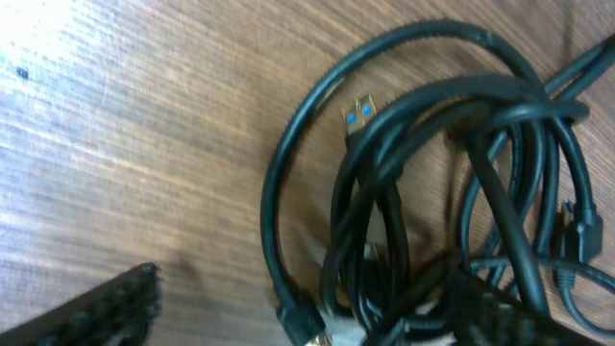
At what distance from the camera does the spot at pixel column 26, row 89 appear? Roughly is fine.
Answer: It's 86 mm away.
What's the camera depth reading for the spot at pixel column 462, row 330? Roughly is fine.
Answer: Its depth is about 90 mm.
I wonder if the spot at pixel column 265, row 96 is further away from the camera than the spot at pixel column 591, row 60.
Answer: No.
How far does the camera sit from the spot at pixel column 515, row 88? Roughly is fine.
Answer: The camera is 111 mm from the spot at pixel column 515, row 88.
How far is the spot at pixel column 114, row 135 from where the picture was taken? Roughly is fine.
Answer: About 96 mm from the camera.
Checking: how far is the spot at pixel column 26, row 89 from the spot at pixel column 515, row 88? Roughly is fine.
Answer: I'd say 156 mm.
Tell me the distance between the camera and the spot at pixel column 342, row 325. Roughly is fine.
Answer: Maybe 142 mm.
How far apart, point to point, are the spot at pixel column 342, row 325 and the spot at pixel column 462, row 330? Roughly is fine.
Answer: Somewhere around 64 mm.
